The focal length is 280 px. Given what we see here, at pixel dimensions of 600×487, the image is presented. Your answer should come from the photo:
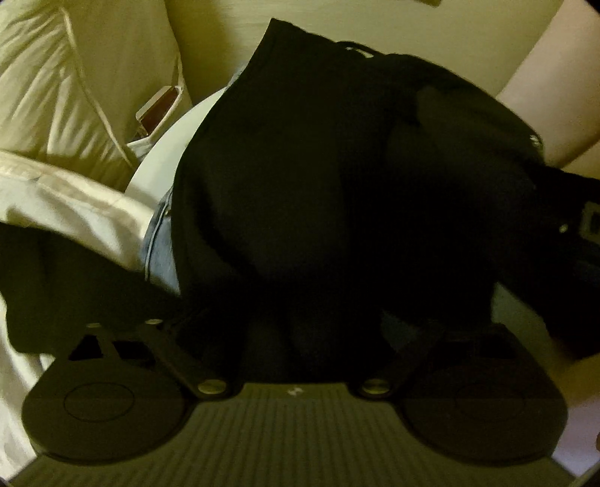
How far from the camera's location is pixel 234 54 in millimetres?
316

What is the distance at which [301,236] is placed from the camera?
0.14m

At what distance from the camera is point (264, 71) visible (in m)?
0.19

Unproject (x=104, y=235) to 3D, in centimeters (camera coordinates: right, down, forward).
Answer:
(-13.1, -0.8, 15.5)

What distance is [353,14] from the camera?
25.3 centimetres

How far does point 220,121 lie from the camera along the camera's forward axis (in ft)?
0.60

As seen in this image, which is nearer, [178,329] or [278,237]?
[178,329]

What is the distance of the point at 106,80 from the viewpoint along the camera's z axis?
0.618ft

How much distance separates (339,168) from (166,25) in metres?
0.29

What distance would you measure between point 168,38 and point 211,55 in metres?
0.09

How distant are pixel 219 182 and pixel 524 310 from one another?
8.90 inches

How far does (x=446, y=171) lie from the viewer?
147 mm

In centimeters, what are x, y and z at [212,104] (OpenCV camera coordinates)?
(-8.1, -13.4, 22.8)

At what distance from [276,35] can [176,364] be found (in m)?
0.26

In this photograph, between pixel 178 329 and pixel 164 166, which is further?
pixel 164 166

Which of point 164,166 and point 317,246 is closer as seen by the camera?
point 317,246

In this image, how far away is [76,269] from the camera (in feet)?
0.42

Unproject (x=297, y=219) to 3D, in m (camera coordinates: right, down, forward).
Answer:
(-0.001, -0.014, 0.140)

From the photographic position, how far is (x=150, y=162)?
0.700 ft

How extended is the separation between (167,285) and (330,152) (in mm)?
124

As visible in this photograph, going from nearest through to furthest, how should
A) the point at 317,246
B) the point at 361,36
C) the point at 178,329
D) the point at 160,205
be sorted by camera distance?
the point at 178,329 → the point at 317,246 → the point at 160,205 → the point at 361,36

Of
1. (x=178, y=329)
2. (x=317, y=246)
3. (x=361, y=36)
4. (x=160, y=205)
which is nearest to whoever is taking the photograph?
(x=178, y=329)

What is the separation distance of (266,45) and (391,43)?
20.4cm
